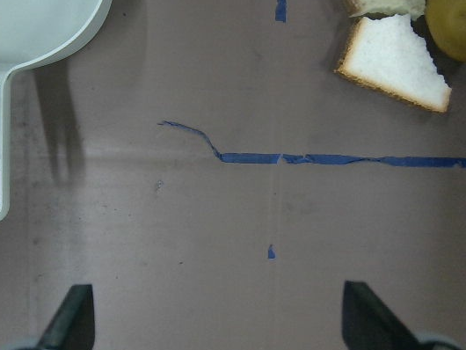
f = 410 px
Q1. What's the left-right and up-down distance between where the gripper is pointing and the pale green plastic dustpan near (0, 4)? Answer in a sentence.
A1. Along its own axes, the gripper should go toward the pale green plastic dustpan near (0, 4) by 19.7 cm left and 16.9 cm up.

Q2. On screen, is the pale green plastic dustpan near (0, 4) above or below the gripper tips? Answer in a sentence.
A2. In the shot, the pale green plastic dustpan near (0, 4) is above the gripper tips.

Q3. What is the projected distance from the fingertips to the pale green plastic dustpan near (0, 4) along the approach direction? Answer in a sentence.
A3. The forward offset of the pale green plastic dustpan near (0, 4) from the gripper's fingertips along the tool axis is 26.4 cm.

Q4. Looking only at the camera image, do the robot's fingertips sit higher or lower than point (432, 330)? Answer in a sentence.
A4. The robot's fingertips are higher in the camera image.

